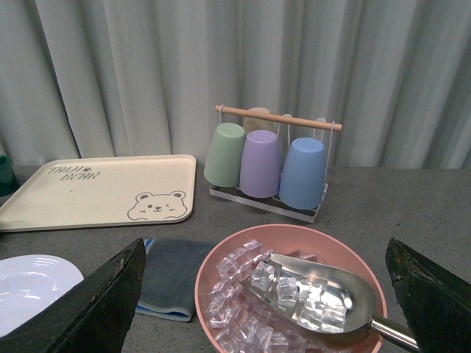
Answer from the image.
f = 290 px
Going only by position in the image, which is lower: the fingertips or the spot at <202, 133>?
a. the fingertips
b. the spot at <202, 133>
a.

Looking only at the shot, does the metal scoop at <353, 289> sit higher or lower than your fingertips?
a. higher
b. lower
b.

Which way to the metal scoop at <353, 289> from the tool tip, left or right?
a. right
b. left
a.

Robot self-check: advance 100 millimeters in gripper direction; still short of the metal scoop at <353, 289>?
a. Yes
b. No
a.

